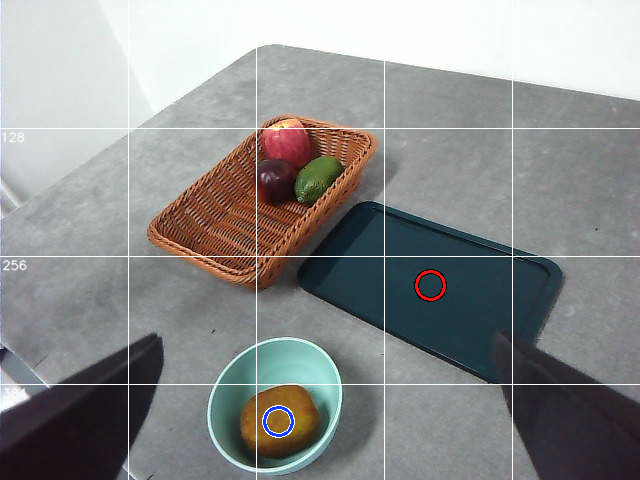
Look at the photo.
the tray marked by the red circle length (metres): 0.27
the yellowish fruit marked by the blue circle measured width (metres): 0.07
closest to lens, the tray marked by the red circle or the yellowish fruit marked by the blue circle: yellowish fruit
